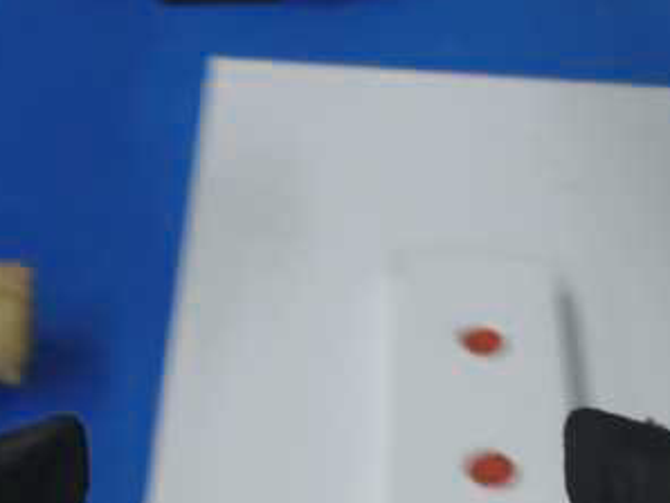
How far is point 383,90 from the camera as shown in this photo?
63.2 cm

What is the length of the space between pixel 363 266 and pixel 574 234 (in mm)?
85

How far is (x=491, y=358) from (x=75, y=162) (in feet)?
0.62

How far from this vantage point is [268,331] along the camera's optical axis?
51.7 cm

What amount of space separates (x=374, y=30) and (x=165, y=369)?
23.0 cm

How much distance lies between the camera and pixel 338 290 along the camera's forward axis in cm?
53.5

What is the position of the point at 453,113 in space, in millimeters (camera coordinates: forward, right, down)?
(622, 50, -58)

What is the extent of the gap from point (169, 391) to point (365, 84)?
0.20 metres

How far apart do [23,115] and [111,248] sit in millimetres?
91

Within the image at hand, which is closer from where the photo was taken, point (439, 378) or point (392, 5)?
point (439, 378)

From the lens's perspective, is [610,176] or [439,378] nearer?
[439,378]

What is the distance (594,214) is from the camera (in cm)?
57.6

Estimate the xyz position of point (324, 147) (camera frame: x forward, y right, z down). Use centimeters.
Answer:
(59.9, -0.4, -4.2)

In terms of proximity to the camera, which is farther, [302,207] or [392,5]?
[392,5]

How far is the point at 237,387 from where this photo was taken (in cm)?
49.6

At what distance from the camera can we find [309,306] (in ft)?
1.73

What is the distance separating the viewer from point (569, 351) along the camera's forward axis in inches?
20.36

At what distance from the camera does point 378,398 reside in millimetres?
495

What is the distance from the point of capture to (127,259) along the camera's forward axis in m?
0.54

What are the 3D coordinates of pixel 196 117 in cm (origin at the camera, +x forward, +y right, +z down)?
(61.0, -5.7, -5.5)

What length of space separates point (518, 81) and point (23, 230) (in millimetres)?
226
